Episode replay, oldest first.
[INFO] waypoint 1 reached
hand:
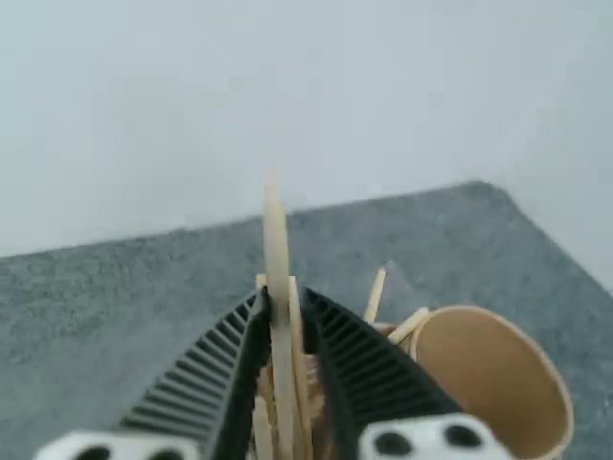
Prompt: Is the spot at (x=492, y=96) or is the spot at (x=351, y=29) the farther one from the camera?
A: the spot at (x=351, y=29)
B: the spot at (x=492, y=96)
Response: B

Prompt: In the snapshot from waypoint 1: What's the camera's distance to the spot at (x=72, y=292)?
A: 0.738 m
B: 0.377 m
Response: B

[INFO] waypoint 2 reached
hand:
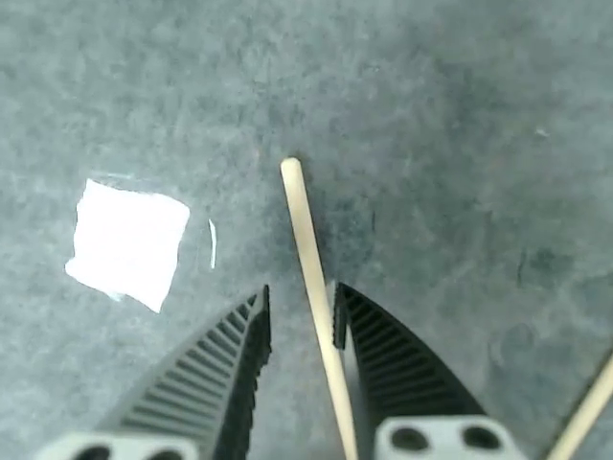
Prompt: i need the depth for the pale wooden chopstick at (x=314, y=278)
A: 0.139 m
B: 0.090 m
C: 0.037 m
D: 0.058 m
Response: A

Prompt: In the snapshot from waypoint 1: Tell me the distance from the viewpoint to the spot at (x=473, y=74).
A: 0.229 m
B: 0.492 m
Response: B

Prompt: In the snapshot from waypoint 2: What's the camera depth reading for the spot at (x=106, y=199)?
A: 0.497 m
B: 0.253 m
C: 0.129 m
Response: C

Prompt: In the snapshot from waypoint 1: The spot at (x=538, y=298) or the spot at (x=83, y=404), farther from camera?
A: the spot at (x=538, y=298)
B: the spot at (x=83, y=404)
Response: A

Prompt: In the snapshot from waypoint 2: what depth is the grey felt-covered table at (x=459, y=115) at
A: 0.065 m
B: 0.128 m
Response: B

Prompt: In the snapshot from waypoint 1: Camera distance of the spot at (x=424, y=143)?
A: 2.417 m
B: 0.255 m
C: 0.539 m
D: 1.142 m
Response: C

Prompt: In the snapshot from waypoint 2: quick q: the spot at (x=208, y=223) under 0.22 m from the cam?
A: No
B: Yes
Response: B

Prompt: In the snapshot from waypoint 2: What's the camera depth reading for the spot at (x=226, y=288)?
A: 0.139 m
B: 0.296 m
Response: A

